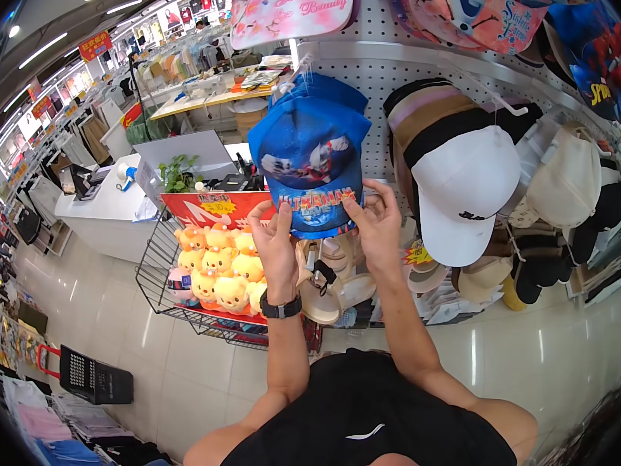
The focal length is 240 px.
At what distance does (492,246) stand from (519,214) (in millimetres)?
154

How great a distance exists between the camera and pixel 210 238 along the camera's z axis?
911 millimetres

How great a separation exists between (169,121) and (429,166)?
3.350 metres

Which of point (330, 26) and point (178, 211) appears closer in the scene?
point (330, 26)

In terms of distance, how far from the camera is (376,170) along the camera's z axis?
61.2cm

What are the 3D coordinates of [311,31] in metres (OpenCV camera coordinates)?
(0.000, -0.183, 0.160)

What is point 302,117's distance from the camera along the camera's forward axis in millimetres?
255

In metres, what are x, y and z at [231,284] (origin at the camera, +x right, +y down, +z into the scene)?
(-0.267, 0.179, 0.772)

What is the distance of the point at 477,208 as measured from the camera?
262 mm

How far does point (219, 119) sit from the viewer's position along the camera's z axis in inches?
99.50

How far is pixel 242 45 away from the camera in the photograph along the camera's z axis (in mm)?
176

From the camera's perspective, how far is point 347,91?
42.1 cm

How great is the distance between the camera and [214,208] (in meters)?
0.827

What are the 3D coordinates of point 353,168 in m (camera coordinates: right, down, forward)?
(0.066, -0.097, 0.350)

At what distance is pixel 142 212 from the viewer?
109.3cm

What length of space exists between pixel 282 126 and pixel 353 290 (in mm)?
420

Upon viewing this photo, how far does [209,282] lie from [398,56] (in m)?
0.885

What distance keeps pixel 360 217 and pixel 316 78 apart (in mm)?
263

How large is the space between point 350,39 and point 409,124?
0.663 ft
